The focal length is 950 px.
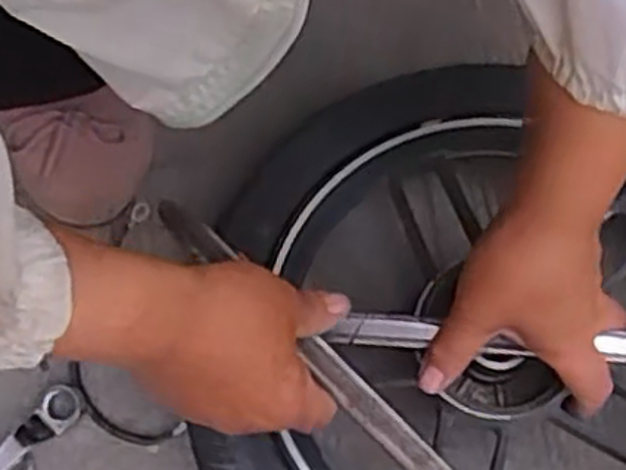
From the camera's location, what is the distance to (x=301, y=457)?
50.0 cm

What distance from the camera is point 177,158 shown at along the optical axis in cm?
62.7

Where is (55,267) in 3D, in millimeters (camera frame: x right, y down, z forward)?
(-91, 12, 342)

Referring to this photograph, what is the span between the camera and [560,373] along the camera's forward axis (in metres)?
0.498

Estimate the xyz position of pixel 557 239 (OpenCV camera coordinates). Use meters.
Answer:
(0.114, 0.003, 0.437)

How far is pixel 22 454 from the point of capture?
56.0 centimetres

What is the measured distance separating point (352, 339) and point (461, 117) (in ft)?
0.494

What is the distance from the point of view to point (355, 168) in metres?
0.558

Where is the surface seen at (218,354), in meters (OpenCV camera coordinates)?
(-0.039, 0.050, 0.391)

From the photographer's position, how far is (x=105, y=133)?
59.9 cm

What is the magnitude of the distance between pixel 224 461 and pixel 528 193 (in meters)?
0.213

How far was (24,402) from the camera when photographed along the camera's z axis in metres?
0.573

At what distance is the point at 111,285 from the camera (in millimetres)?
354

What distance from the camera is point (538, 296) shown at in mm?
462
